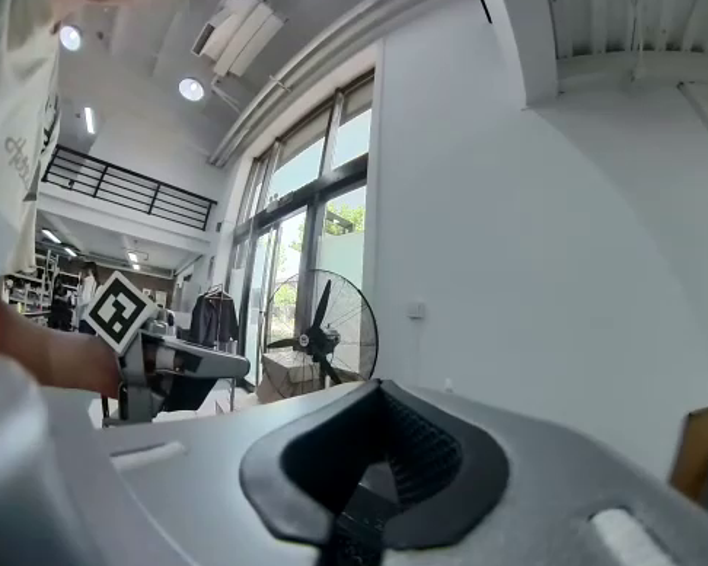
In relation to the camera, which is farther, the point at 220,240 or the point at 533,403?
the point at 220,240

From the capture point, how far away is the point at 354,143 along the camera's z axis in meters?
2.128

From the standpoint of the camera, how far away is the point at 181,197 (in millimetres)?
3772

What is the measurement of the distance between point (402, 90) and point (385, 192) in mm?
1003

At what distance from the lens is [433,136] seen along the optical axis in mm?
1180

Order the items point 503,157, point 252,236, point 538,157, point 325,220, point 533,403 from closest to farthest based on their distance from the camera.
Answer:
point 533,403 → point 538,157 → point 503,157 → point 325,220 → point 252,236

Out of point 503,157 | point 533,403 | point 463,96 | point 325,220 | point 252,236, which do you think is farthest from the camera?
point 252,236

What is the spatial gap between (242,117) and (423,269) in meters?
4.316

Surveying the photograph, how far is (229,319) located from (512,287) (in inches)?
132.39

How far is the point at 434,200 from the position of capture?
1130mm

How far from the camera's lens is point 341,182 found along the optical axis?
2.052 m

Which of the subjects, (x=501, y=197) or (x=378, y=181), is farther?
(x=378, y=181)

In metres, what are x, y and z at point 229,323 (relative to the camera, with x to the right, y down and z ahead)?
(-1.805, 0.588, 3.003)

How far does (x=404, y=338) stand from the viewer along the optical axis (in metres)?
1.148

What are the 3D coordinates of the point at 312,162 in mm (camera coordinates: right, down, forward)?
(-557, -1538, 2607)

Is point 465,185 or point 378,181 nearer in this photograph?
point 465,185

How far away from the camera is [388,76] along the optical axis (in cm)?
159.1

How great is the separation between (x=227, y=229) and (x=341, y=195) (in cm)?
269.3

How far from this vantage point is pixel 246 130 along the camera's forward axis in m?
3.457

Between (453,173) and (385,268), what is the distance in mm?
676

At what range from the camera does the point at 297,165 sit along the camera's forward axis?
2.865 meters

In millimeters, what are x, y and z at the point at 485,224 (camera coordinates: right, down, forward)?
(633, -284, 929)

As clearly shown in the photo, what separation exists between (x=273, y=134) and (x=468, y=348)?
440.8 centimetres
